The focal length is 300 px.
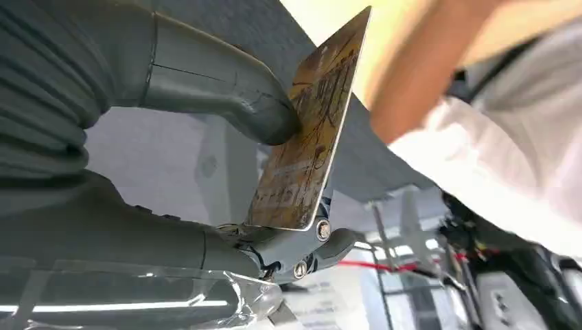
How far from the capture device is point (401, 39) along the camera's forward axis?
1.359 feet

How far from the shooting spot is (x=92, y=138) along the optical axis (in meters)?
1.752

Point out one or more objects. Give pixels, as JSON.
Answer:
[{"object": "card", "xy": [309, 130]}]

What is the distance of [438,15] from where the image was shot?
1.211 ft

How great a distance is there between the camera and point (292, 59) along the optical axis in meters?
1.434

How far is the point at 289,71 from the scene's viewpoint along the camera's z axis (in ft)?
4.943

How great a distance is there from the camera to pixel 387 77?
463 millimetres
